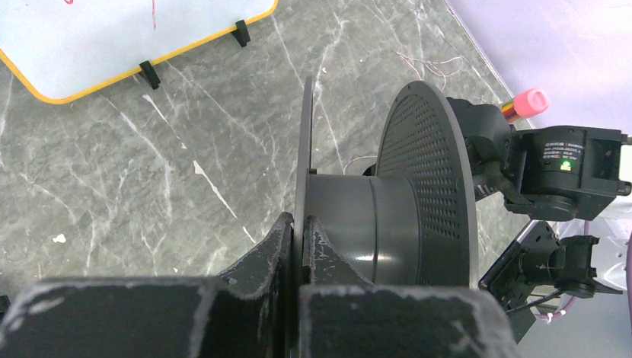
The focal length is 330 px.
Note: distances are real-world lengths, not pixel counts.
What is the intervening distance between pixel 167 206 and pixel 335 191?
32.0cm

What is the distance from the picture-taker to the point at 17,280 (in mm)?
365

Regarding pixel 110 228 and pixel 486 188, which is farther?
pixel 110 228

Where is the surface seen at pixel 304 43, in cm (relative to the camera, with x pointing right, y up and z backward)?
(-2.0, 22.8, -55.2)

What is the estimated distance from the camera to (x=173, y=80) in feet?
1.53

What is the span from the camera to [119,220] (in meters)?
0.41

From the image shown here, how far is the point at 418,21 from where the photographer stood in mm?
648

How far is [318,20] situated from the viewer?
1.873 ft

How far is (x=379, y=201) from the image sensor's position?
0.19 meters

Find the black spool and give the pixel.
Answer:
(375, 225)

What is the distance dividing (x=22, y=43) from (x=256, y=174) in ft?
0.96

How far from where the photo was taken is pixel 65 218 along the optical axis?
39.2cm

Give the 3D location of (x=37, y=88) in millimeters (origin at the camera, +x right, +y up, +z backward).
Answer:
(-318, 103, -373)

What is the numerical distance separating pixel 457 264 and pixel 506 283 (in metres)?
0.54

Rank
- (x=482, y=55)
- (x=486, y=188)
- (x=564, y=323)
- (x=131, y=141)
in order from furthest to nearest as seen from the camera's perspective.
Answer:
1. (x=482, y=55)
2. (x=564, y=323)
3. (x=131, y=141)
4. (x=486, y=188)

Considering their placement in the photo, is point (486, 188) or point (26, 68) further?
point (26, 68)

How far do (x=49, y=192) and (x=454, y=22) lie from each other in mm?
759

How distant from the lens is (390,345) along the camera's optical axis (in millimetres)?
30
